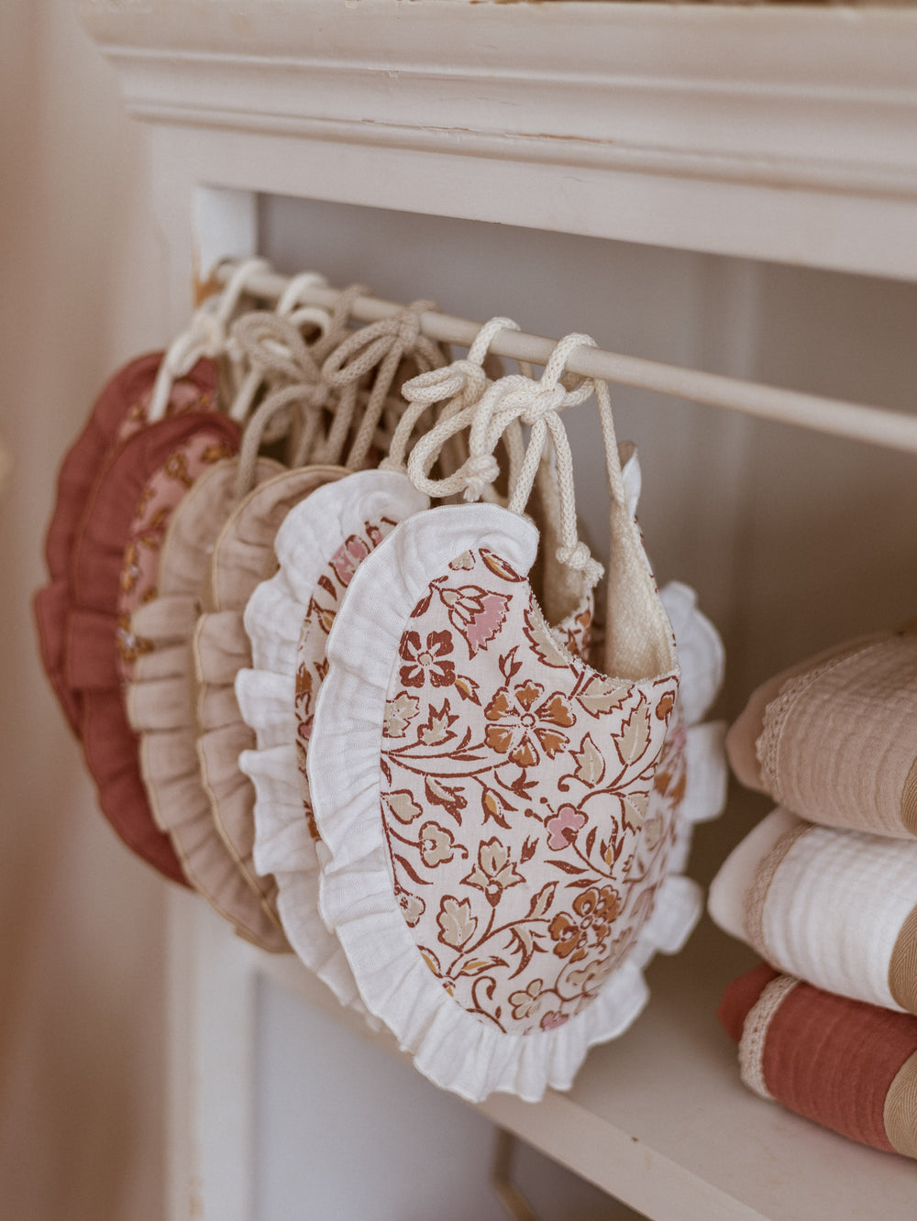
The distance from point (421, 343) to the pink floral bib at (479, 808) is 21.3cm.
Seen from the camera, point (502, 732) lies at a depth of 71.7cm.
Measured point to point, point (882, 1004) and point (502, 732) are 19.7cm apart.
